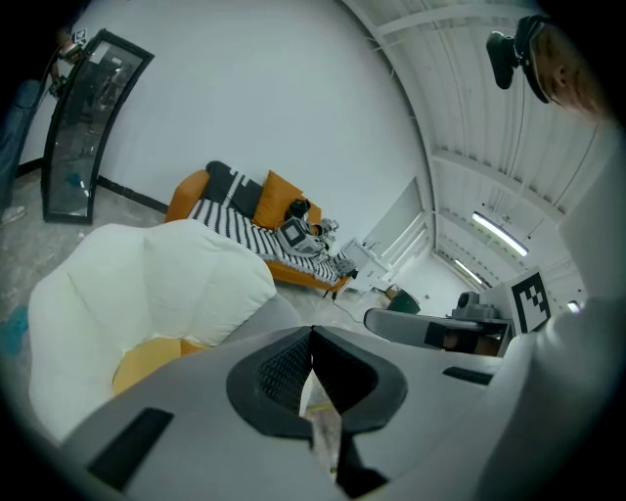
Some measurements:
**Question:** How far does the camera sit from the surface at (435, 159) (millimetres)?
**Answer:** ~1750 mm

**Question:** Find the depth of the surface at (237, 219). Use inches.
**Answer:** ~40.2 in

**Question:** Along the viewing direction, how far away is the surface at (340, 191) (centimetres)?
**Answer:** ~172.2 cm

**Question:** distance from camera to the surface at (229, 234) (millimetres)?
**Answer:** ~819 mm

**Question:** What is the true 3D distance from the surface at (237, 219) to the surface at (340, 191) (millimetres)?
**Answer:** ~1255 mm

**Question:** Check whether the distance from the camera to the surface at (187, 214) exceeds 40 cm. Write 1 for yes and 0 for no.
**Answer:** 1

